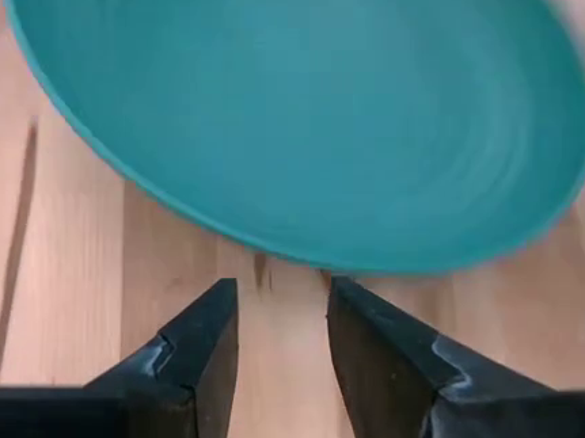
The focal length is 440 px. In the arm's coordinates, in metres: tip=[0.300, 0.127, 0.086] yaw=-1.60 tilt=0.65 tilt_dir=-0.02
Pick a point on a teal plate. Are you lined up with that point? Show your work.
Teal plate: pixel (354, 121)
Going straight down, the gripper lands at: (268, 334)
Error right in the image ≈ 0.042 m
Error up in the image ≈ 0.098 m
Image right, in the arm's axes = (cos(yaw), sin(yaw)) = (cos(-1.60), sin(-1.60)) = (-0.029, -1.000)
Image up, in the arm's axes = (-sin(yaw), cos(yaw)) = (1.000, -0.029)
Move = error right · image right + error up · image up = 0.042 · (-0.029, -1.000) + 0.098 · (1.000, -0.029) = (0.097, -0.045) m
Target = tip + move = (0.300, 0.127) + (0.097, -0.045) = (0.397, 0.082) m
Distance to move = √(0.097² + (-0.045)²) = 0.107 m
Lined up (within 0.02 m)? 0.107 ≥ 0.02, so no
